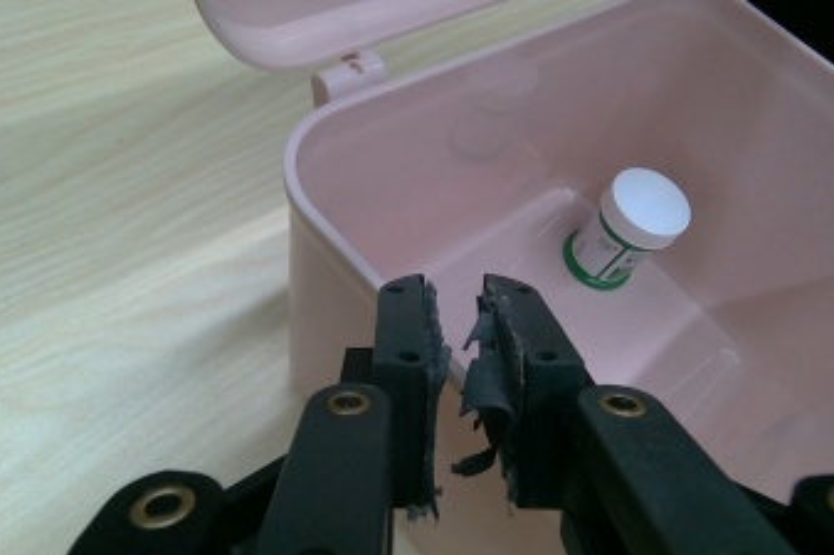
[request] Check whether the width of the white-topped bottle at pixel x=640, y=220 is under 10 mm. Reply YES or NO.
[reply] NO.
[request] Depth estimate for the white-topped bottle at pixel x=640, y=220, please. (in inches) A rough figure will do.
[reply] Approximately 10 in.
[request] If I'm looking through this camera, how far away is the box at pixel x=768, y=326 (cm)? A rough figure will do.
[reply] Approximately 27 cm.
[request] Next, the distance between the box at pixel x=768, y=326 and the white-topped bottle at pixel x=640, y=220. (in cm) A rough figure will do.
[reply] Approximately 10 cm.
